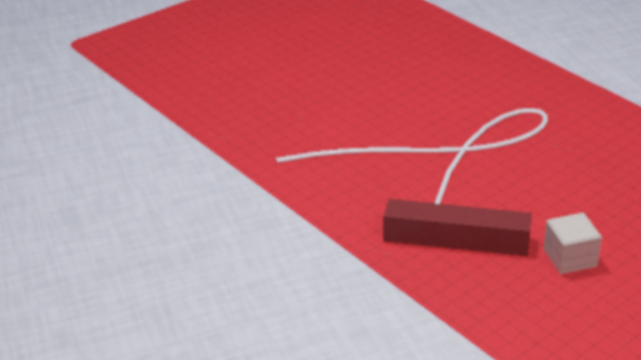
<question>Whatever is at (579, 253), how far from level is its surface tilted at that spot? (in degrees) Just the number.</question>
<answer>90</answer>
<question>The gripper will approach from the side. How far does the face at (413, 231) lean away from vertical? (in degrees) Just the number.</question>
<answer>0</answer>
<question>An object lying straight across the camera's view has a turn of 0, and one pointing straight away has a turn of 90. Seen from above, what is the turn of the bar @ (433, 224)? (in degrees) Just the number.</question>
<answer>12</answer>
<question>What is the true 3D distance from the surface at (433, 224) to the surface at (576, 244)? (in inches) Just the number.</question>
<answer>4</answer>
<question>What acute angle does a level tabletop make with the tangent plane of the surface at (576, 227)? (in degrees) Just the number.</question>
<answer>0</answer>
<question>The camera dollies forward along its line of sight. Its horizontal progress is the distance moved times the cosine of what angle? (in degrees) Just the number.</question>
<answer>36</answer>
